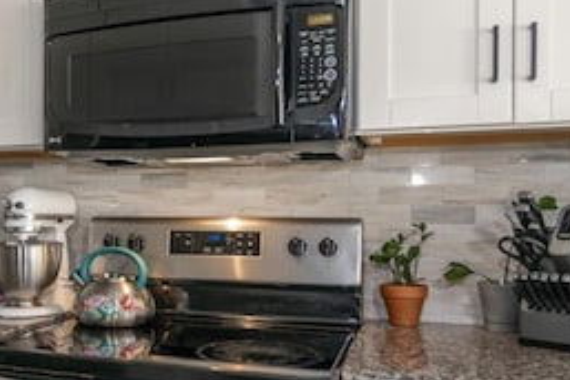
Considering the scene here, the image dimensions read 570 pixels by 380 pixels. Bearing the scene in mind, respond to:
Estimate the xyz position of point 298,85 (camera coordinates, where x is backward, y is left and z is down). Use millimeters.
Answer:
(-1567, -17, -237)

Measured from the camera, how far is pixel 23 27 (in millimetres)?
1805

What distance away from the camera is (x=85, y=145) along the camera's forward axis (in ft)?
5.49

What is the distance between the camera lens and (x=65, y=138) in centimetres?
168

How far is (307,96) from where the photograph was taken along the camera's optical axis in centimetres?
156

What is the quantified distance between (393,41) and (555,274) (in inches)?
24.3

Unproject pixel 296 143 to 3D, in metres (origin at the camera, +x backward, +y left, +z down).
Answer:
(-1.58, -0.01, -0.11)

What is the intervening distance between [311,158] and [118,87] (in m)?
0.56

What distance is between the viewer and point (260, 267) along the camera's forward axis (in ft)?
6.14

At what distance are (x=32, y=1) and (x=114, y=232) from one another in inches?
28.4

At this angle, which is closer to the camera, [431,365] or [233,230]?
[431,365]

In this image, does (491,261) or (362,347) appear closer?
(362,347)

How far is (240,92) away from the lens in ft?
5.20

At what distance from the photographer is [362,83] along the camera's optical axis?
165 centimetres

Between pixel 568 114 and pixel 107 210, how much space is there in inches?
50.7

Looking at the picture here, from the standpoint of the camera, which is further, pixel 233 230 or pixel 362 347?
pixel 233 230

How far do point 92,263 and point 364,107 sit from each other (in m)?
0.85

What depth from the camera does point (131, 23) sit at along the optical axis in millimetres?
1653

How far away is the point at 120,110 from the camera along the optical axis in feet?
5.41

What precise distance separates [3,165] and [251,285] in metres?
1.00

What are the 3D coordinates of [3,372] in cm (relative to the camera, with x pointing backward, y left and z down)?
(-136, 62, 41)
